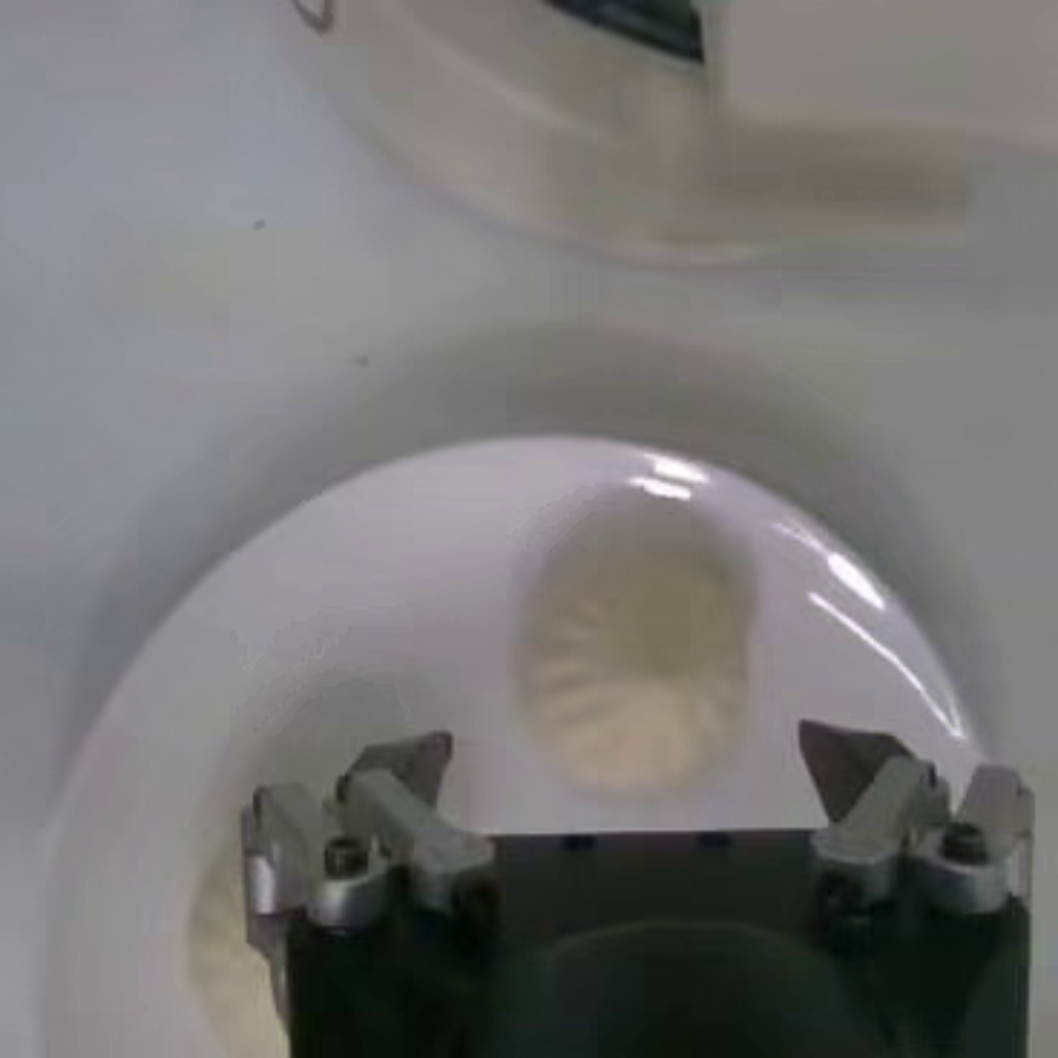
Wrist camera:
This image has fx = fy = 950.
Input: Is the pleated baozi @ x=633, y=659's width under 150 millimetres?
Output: Yes.
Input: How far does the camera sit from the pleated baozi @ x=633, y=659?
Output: 29.7 centimetres.
